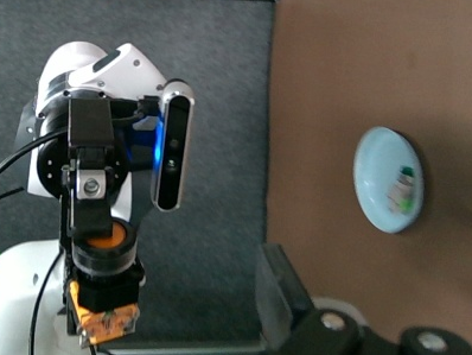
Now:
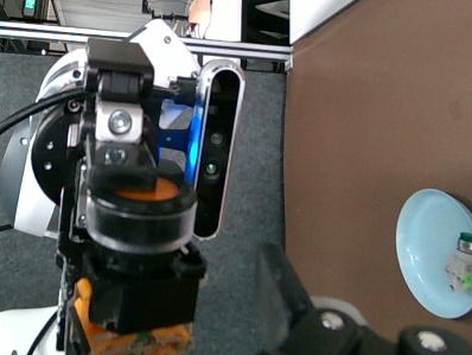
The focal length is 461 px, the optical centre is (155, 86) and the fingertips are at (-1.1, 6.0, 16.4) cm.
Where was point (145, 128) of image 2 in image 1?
[108, 181]
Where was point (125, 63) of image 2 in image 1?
[93, 140]
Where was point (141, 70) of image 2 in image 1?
[104, 144]
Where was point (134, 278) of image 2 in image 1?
[101, 286]
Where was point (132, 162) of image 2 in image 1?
[97, 218]
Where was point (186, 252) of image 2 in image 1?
[135, 265]
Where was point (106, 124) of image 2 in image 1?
[82, 187]
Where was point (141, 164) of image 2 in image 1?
[103, 221]
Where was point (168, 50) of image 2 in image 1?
[137, 72]
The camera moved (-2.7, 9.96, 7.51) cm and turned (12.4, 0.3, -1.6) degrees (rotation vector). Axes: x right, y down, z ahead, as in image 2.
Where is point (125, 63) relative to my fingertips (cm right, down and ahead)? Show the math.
Match in image 1: (93, 140)
Lens distortion: small
Corrected for the turn = (93, 140) rotated by (-12.4, -0.3, 1.6) degrees = (84, 244)
Parallax in y = 244 − 63 = 181 px
Pixels from centre = 244 − 86 = 158 px
Depth = (focal length × move down − pixels from centre × move ahead) ÷ parallax = (461 × 9.96 − 158 × 7.51) ÷ 181 = (4591.56 − 1186.58) ÷ 181 = 3404.98 ÷ 181 = 18.8 cm
Right of the camera = (x − centre x) × depth ÷ focal length = (125 − 155) × 18.8 ÷ 461 = -1.2 cm
Down from the camera = (y − centre y) × depth ÷ focal length = (63 − 86) × 18.8 ÷ 461 = -0.9 cm
From the fingertips = (right, down, depth) − fingertips = (-1.2, -0.9, 18.8) − (-1.1, 6.0, 16.4) = (-0.1, -6.9, 2.4) cm
Between the fingers? no
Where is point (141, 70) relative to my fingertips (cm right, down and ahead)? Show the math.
Match in image 1: (104, 144)
Lens distortion: small
Corrected for the turn = (104, 144) rotated by (-12.4, -0.3, 1.6) degrees = (96, 248)
Parallax in y = 248 − 70 = 178 px
Pixels from centre = 248 − 86 = 162 px
Depth = (focal length × move down − pixels from centre × move ahead) ÷ parallax = (461 × 9.96 − 162 × 7.51) ÷ 178 = (4591.56 − 1216.62) ÷ 178 = 3374.94 ÷ 178 = 19.0 cm
Right of the camera = (x − centre x) × depth ÷ focal length = (141 − 155) × 19.0 ÷ 461 = -0.6 cm
Down from the camera = (y − centre y) × depth ÷ focal length = (70 − 86) × 19.0 ÷ 461 = -0.7 cm
From the fingertips = (right, down, depth) − fingertips = (-0.6, -0.7, 19.0) − (-1.1, 6.0, 16.4) = (0.5, -6.7, 2.6) cm
Between the fingers? no
